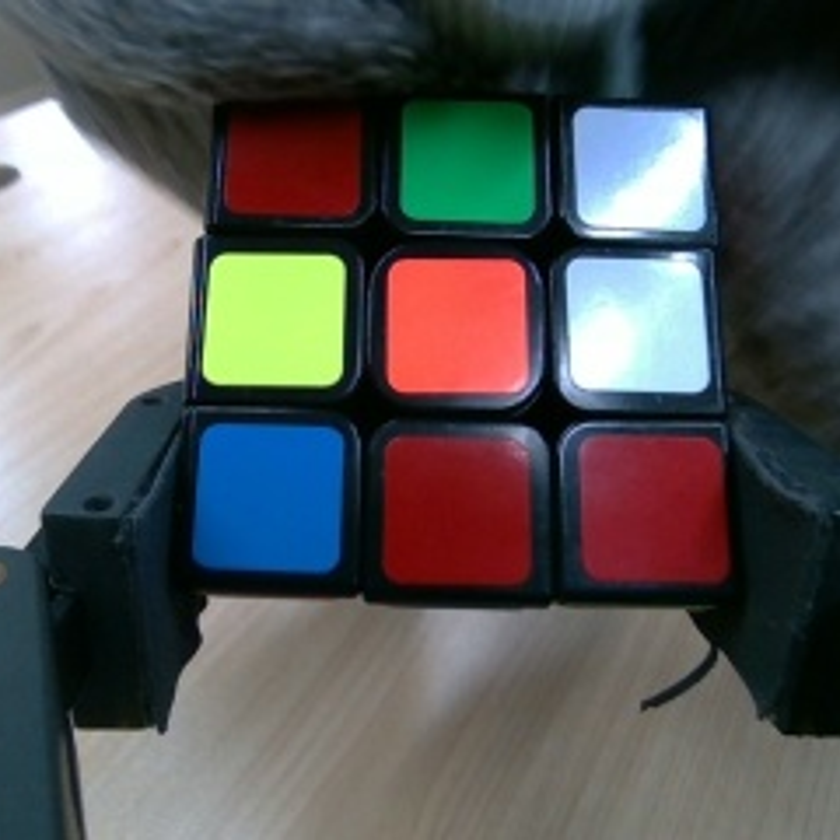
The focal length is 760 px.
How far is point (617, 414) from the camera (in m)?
0.086
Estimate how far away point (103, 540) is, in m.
0.071
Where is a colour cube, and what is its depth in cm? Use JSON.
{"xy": [456, 439], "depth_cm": 8.5}
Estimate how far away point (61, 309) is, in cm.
32.6
